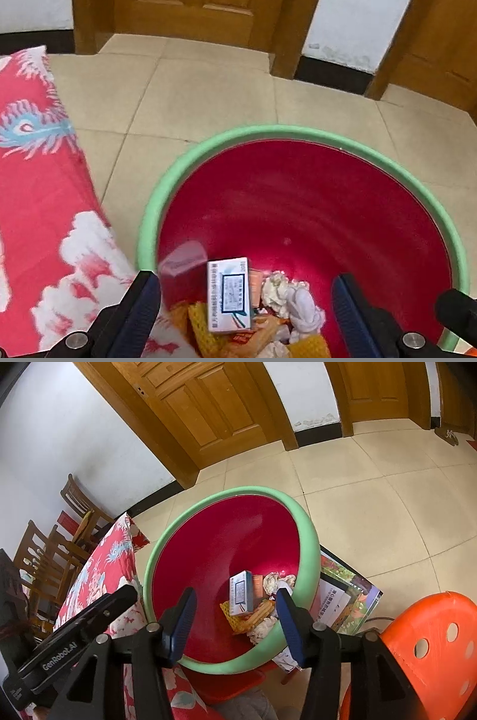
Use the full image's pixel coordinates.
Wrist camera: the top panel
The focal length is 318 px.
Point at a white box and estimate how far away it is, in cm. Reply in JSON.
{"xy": [227, 294], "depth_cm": 35.8}
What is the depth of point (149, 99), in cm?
107.4
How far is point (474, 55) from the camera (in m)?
1.303
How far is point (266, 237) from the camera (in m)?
0.393
